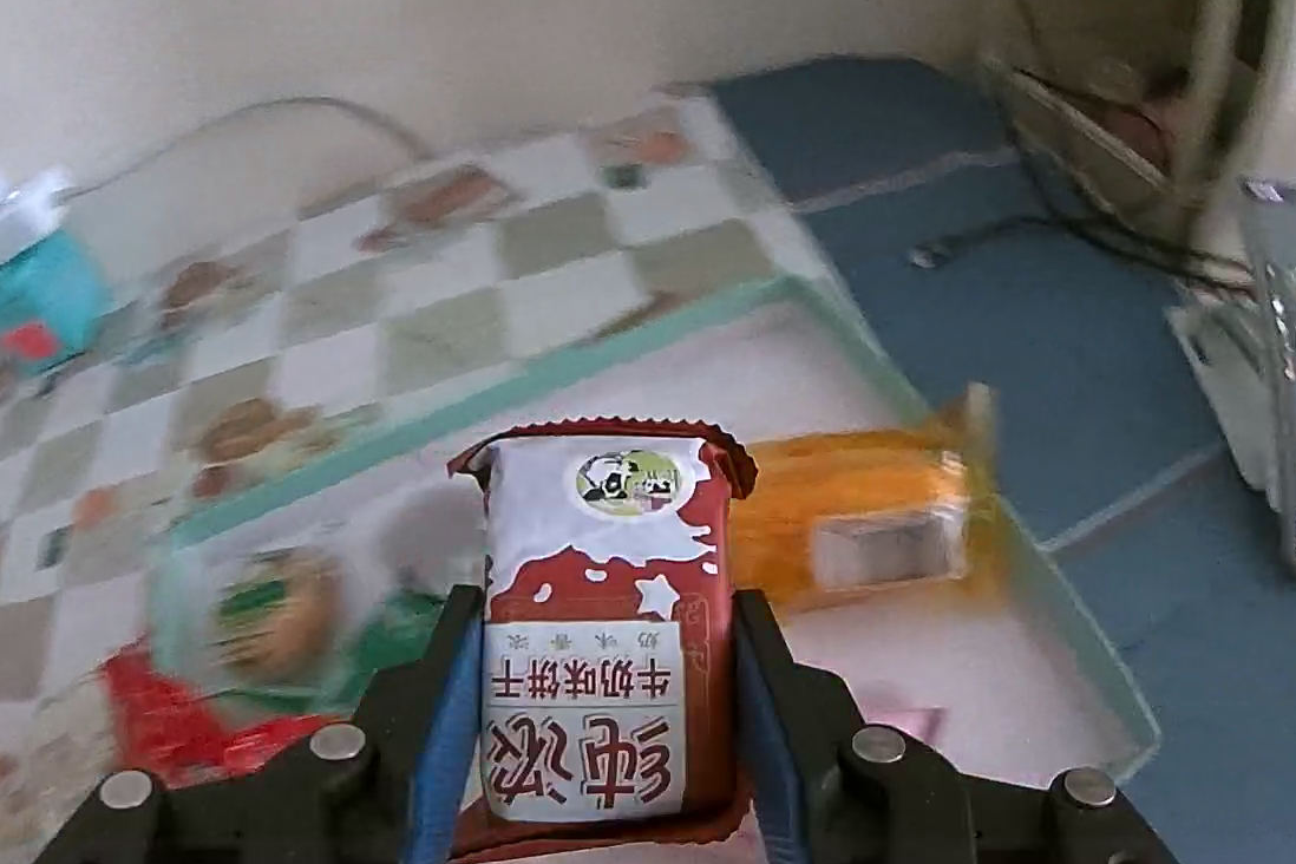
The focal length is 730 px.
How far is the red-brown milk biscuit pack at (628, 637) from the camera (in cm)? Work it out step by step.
Actual span ≈ 3.7 cm
Edges: (484, 640), (730, 636)
Span in the image = sqrt((730 - 484)^2 + (640 - 636)^2) = 246 px
Depth = focal length * actual span / span in the image = 730 * 3.7 / 246 = 11.0 cm
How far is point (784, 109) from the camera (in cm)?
44.2
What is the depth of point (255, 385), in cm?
36.4
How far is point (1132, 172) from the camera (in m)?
0.348
